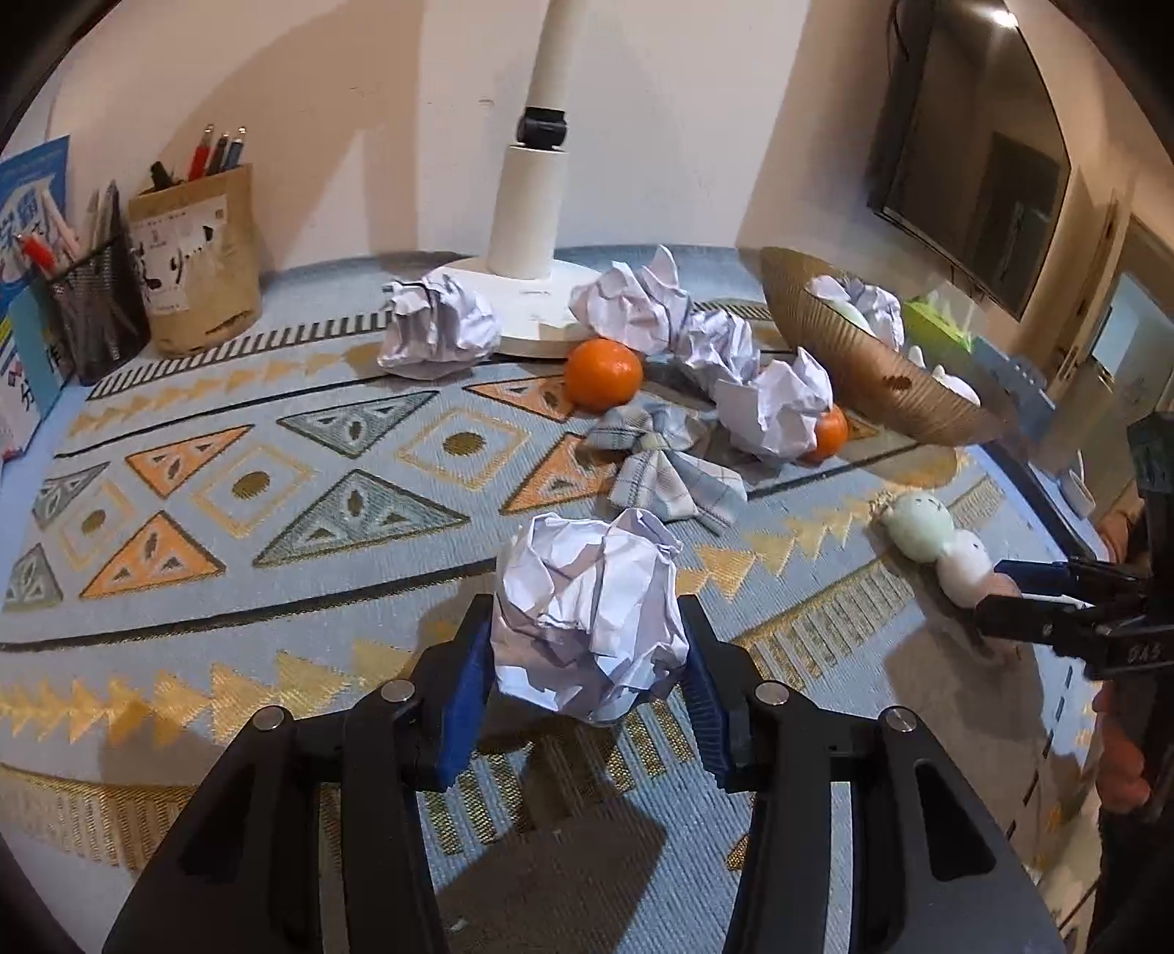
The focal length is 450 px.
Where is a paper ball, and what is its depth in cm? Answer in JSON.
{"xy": [588, 617], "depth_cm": 9.2}
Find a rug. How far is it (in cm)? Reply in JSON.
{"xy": [294, 470], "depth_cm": 16.7}
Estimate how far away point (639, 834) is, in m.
0.099
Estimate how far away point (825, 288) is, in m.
0.305
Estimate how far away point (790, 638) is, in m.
0.154
